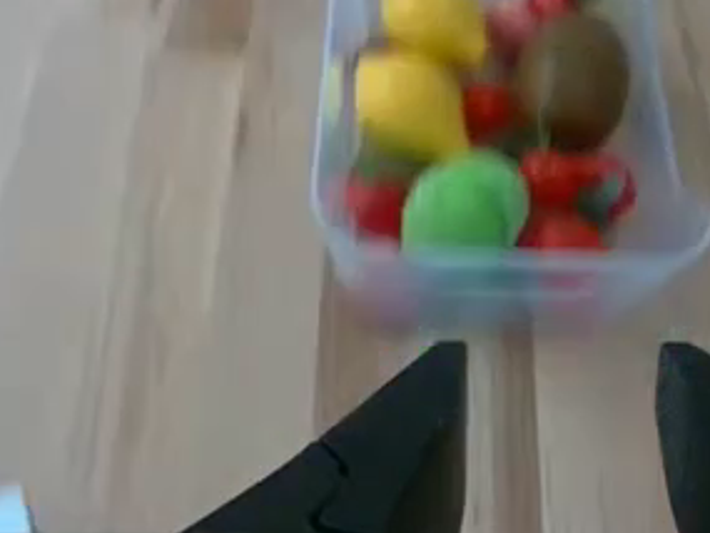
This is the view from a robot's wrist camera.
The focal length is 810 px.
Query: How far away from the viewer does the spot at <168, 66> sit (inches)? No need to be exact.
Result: 15 inches
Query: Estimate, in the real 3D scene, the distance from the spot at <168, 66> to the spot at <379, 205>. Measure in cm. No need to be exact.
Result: 13 centimeters
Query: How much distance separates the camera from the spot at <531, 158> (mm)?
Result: 319 millimeters
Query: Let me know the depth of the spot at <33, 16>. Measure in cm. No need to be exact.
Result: 40 centimeters
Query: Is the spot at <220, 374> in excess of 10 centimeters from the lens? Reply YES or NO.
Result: YES
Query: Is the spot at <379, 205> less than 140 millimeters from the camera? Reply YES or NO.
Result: NO
